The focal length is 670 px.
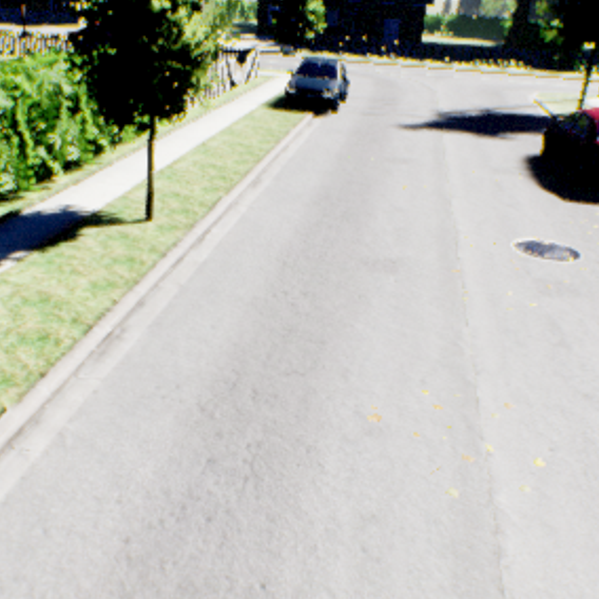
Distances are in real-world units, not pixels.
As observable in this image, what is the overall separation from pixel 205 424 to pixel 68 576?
7.04 feet

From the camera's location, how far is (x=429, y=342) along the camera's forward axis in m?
8.59

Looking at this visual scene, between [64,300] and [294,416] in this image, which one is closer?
[294,416]

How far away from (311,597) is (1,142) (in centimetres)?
1016

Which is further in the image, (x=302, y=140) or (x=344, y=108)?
(x=344, y=108)

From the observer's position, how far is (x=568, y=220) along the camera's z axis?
14.2 m

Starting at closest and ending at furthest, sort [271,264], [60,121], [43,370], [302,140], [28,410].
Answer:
[28,410] < [43,370] < [271,264] < [60,121] < [302,140]

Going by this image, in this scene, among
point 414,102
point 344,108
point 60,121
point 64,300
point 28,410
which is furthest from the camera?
point 414,102

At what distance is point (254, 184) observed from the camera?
1515 centimetres

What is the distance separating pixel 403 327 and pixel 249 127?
13.4 metres

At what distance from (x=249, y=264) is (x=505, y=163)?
35.7 feet

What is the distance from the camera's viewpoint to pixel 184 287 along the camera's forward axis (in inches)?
379

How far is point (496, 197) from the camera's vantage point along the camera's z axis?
610 inches

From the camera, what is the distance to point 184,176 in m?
14.9

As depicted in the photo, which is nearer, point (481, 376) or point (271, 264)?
point (481, 376)

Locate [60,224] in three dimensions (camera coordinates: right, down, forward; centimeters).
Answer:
(-410, -126, 1142)

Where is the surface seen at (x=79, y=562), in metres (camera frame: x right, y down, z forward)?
(-1.64, 1.96, 4.84)

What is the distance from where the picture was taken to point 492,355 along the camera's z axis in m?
8.40

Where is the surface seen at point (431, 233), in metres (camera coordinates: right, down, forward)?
(2.42, -1.20, 12.75)

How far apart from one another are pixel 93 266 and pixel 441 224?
6794 millimetres

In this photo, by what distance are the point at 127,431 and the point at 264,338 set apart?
245cm

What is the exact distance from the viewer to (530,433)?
6.89 meters

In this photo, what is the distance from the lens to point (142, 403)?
269 inches
